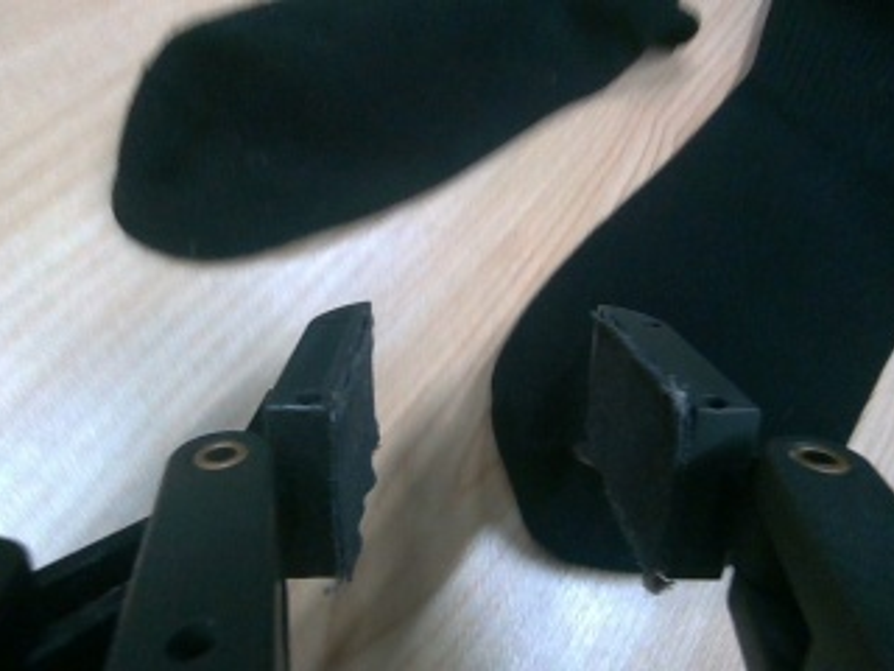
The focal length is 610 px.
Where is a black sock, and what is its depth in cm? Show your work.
Pixel: (800, 230)
Endpoints: (639, 192), (872, 379)
Apparent size = sqrt((872 - 639)^2 + (379 - 192)^2) = 299 px
Real size: about 8.0 cm
Depth = focal length * real size / apparent size = 610 * 8.0 / 299 = 16.3 cm
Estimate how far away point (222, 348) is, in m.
0.128
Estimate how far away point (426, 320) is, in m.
0.141
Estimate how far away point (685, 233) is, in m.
0.167
